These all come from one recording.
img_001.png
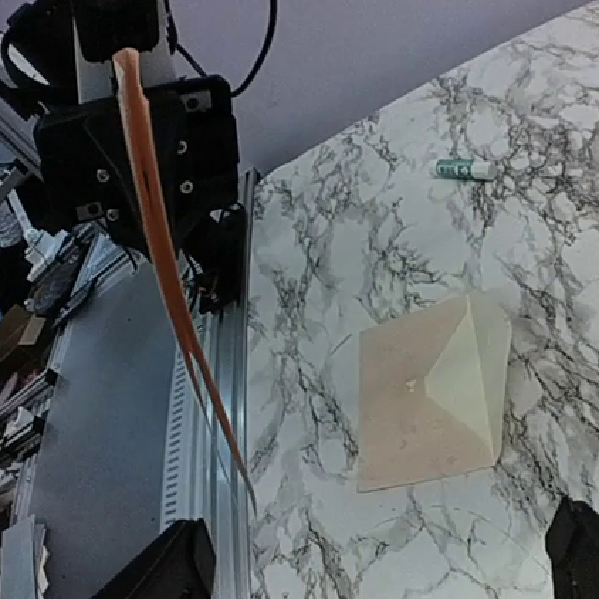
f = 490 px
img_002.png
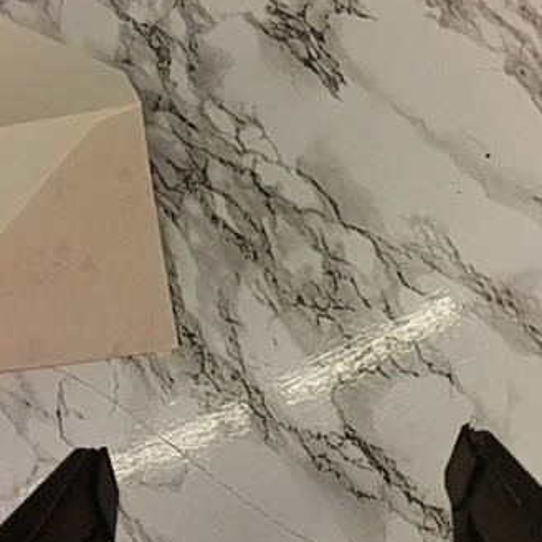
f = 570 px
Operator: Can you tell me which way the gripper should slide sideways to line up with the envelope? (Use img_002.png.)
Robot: left
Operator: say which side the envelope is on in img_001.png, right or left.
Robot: right
